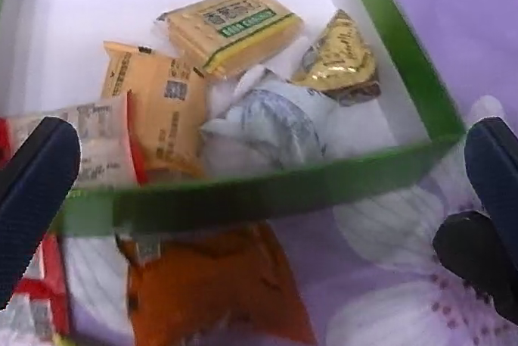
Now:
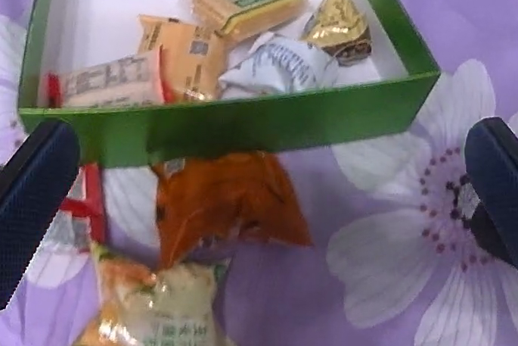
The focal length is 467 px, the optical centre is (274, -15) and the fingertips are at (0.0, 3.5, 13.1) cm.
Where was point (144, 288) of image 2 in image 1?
out of view
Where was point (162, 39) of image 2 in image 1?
[131, 79]
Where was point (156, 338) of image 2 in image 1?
out of view
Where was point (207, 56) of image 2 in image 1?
[186, 101]
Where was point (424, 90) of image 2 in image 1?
[442, 149]
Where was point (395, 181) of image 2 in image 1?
[403, 248]
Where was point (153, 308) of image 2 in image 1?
out of view
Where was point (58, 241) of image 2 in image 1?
[16, 328]
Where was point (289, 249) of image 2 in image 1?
[285, 345]
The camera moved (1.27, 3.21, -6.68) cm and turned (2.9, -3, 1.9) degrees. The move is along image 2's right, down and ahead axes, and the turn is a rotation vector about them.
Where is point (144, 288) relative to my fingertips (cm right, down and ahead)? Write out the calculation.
Same point in image 1: out of view, so can't triangulate
Depth by eye: about 20.1 cm
Right of the camera: about -6.8 cm
Down from the camera: about 15.9 cm
From the fingertips = (right, down, depth) - fingertips = (-6.8, 15.9, 20.1) - (0.0, 3.5, 13.1) = (-6.8, 12.4, 7.0) cm
If I closed now, would that point be between the fingertips? no
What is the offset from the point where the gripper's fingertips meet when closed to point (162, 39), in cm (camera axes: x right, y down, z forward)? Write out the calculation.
Same point in image 1: (131, 79)
Lens distortion: small
With the camera's turn undone = (131, 79) rotated by (-2.9, 3, -1.9) degrees = (159, 107)
Parallax in y = 107 - 39 = 68 px
Pixels from centre = 107 - (-15) = 122 px
Depth = (focal length * move down - pixels from centre * move ahead) / parallax = (467 * 3.21 - 122 * (-6.68)) / 68 = (1499.07 - (-814.96)) / 68 = 2314.03 / 68 = 34.0 cm
Right of the camera: about -8.4 cm
Down from the camera: about 4.1 cm
From the fingertips = (right, down, depth) - fingertips = (-8.4, 4.1, 34.0) - (0.0, 3.5, 13.1) = (-8.4, 0.6, 20.9) cm
If I closed now, would that point be between the fingertips? no
